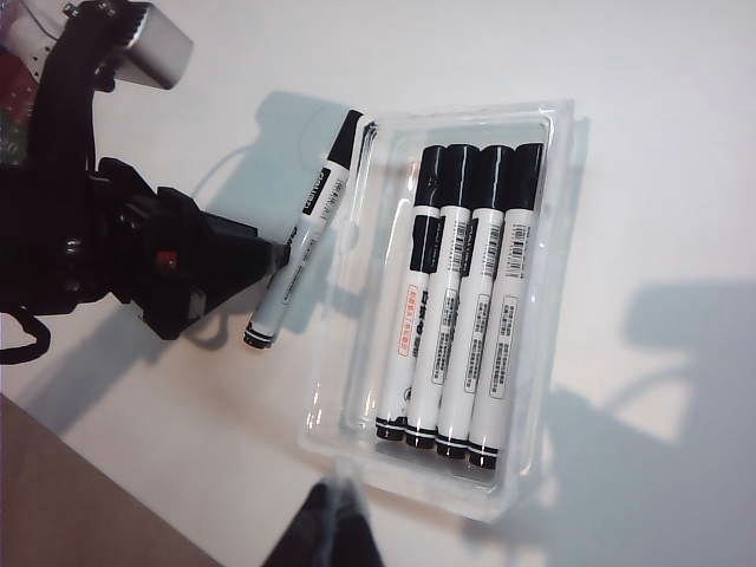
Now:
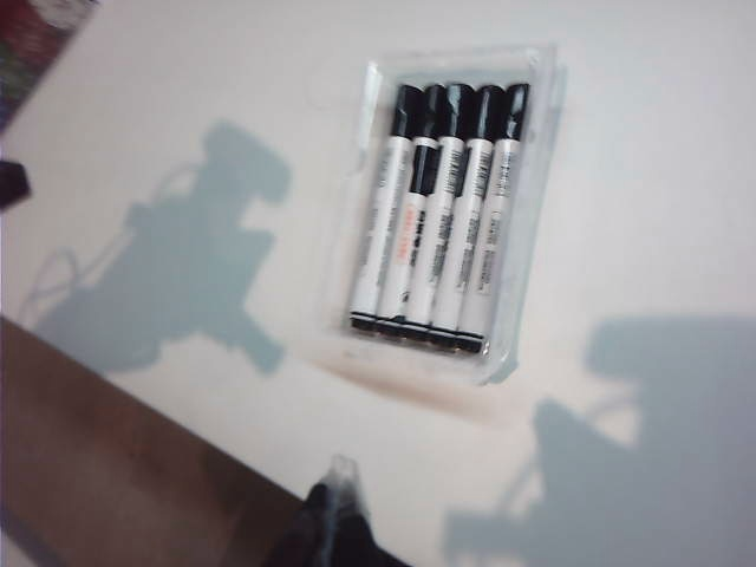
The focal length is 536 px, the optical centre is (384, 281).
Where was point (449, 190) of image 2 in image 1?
[454, 268]
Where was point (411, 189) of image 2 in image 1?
[412, 266]
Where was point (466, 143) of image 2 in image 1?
[472, 213]
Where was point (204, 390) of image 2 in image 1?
[197, 487]
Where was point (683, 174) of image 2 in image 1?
[739, 248]
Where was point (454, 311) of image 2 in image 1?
[463, 415]
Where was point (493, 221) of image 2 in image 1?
[506, 307]
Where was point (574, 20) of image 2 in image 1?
[596, 63]
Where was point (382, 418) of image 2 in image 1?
[386, 535]
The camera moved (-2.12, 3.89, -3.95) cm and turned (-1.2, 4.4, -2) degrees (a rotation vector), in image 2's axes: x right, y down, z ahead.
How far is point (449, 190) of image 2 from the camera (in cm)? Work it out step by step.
Match in image 1: (454, 268)
Lens distortion: small
Corrected for the turn = (454, 268) rotated by (1.2, -4.4, 2) degrees = (413, 259)
Disparity in y = 259 - 190 = 69 px
Pixels from centre = 259 - 281 = -22 px
Depth = (focal length * move down - pixels from centre * move ahead) / disparity = (536 * 3.89 - (-22) * (-3.95)) / 69 = (2085.04 - 86.9) / 69 = 1998.14 / 69 = 29.0 cm
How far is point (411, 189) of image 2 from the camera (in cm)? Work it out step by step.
Match in image 1: (412, 266)
Lens distortion: small
Corrected for the turn = (412, 266) rotated by (1.2, -4.4, 2) degrees = (372, 255)
Disparity in y = 255 - 189 = 66 px
Pixels from centre = 255 - 281 = -26 px
Depth = (focal length * move down - pixels from centre * move ahead) / disparity = (536 * 3.89 - (-26) * (-3.95)) / 66 = (2085.04 - 102.7) / 66 = 1982.34 / 66 = 30.0 cm
